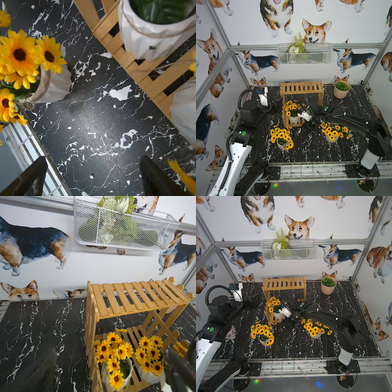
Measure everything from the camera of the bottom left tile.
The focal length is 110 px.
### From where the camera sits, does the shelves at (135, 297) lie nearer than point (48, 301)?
Yes

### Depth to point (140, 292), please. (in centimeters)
About 28.8 centimeters

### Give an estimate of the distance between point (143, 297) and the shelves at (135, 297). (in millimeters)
About 25 millimeters

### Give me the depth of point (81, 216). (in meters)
About 0.334 meters

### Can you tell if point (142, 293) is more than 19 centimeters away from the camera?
Yes

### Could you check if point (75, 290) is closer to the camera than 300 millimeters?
No

